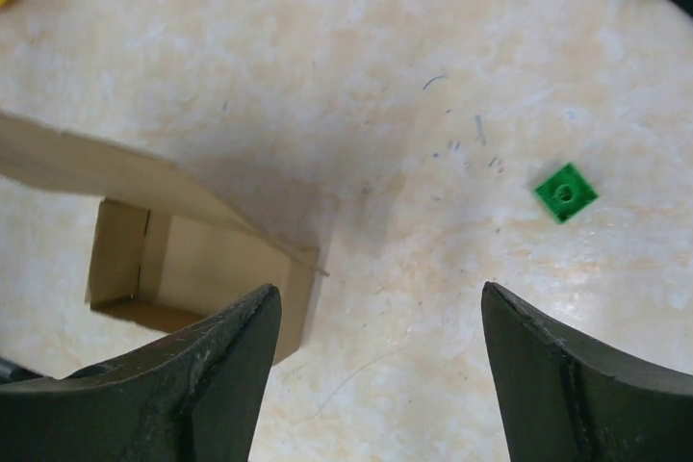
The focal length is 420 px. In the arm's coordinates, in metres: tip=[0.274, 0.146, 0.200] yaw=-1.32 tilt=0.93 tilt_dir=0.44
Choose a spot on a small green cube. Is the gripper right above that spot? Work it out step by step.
Small green cube: at (566, 192)
Going straight down, the gripper lands at: (440, 267)
Offset right in the picture ≈ 0.092 m
Offset up in the picture ≈ 0.055 m
Picture right, in the arm's axes = (cos(yaw), sin(yaw)) = (cos(-1.32), sin(-1.32)) = (0.248, -0.969)
Picture up, in the arm's axes = (-sin(yaw), cos(yaw)) = (0.969, 0.248)
Move = offset right · picture right + offset up · picture up = 0.092 · (0.248, -0.969) + 0.055 · (0.969, 0.248) = (0.076, -0.076) m
Goal = tip + move = (0.274, 0.146) + (0.076, -0.076) = (0.350, 0.070) m
Length of the move = √(0.076² + (-0.076)²) = 0.107 m
Lined up (within 0.02 m)? 0.107 ≥ 0.02, so no
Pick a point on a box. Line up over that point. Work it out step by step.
Box: at (183, 255)
Going straight down, the gripper lands at: (440, 267)
Offset right in the picture ≈ -0.238 m
Offset up in the picture ≈ 0.007 m
Picture right, in the arm's axes = (cos(yaw), sin(yaw)) = (cos(-1.32), sin(-1.32)) = (0.248, -0.969)
Picture up, in the arm's axes = (-sin(yaw), cos(yaw)) = (0.969, 0.248)
Move = offset right · picture right + offset up · picture up = -0.238 · (0.248, -0.969) + 0.007 · (0.969, 0.248) = (-0.052, 0.232) m
Goal = tip + move = (0.274, 0.146) + (-0.052, 0.232) = (0.222, 0.378) m
Length of the move = √((-0.052)² + 0.232²) = 0.238 m
Lined up already (within 0.02 m)? 0.238 ≥ 0.02, so no
